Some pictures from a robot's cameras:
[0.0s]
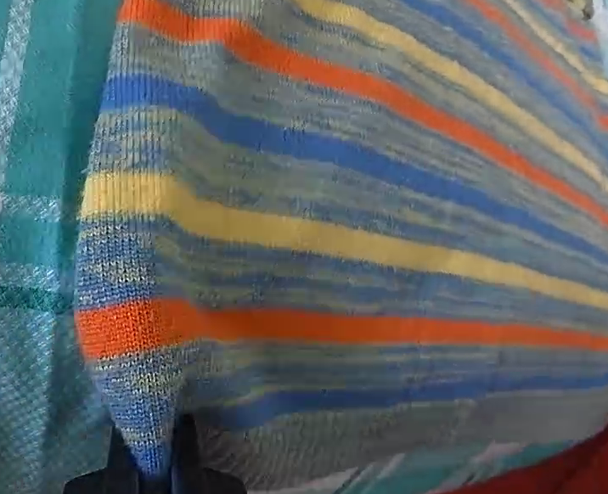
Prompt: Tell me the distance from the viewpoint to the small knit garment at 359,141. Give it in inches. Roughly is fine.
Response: 6

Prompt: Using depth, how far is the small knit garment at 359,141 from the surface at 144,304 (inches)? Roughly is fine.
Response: 3

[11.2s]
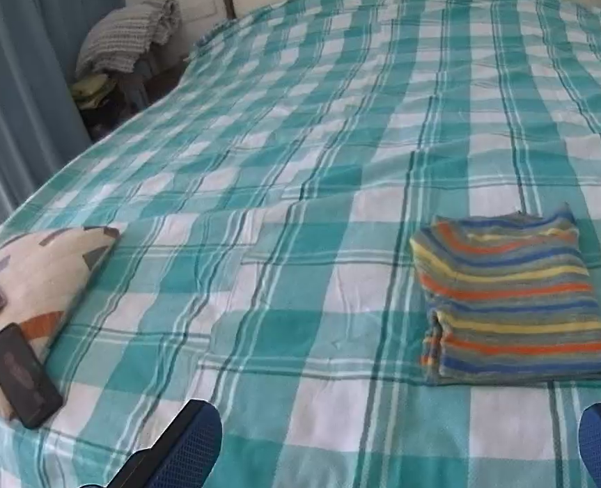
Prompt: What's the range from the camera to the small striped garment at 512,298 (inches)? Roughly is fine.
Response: 17

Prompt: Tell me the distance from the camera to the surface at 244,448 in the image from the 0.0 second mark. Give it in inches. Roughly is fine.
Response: 5

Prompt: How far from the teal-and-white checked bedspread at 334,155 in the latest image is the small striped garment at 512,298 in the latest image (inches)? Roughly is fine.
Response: 18

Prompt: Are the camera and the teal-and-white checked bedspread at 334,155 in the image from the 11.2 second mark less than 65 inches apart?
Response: yes

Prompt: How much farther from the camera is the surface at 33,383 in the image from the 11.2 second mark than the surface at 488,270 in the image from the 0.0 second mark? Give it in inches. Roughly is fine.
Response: 12

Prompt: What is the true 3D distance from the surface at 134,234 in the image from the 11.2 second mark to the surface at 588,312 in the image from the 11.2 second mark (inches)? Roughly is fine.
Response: 29

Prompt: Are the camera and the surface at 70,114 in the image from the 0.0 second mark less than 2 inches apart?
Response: no

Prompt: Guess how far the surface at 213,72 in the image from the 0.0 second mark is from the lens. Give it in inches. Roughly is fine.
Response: 5

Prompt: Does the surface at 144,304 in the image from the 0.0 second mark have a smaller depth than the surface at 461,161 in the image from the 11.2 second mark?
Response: yes

